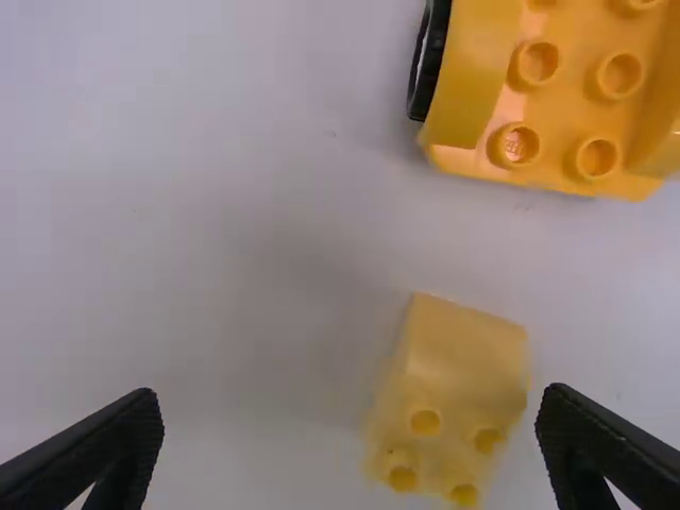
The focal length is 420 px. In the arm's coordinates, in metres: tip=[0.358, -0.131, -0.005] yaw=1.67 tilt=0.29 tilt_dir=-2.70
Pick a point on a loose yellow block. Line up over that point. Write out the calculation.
Loose yellow block: pixel (454, 372)
Spot straight below the gripper: (359, 362)
Gap right in the picture ≈ 0.024 m
Gap up in the picture ≈ 0.008 m, after correcting for the viewing angle (in raw pixels, the point is below the landing spot)
Picture right, in the arm's axes = (cos(yaw), sin(yaw)) = (cos(1.67), sin(1.67)) = (-0.099, 0.995)
Picture up, in the arm's axes = (-sin(yaw), cos(yaw)) = (-0.995, -0.099)
Move = gap right · picture right + gap up · picture up = 0.024 · (-0.099, 0.995) + 0.008 · (-0.995, -0.099) = (-0.010, 0.023) m
Target = tip + move = (0.358, -0.131) + (-0.010, 0.023) = (0.348, -0.108) m
Length of the move = √((-0.010)² + 0.023²) = 0.025 m
Lined up before moving (within 0.02 m)? 0.025 ≥ 0.02, so no
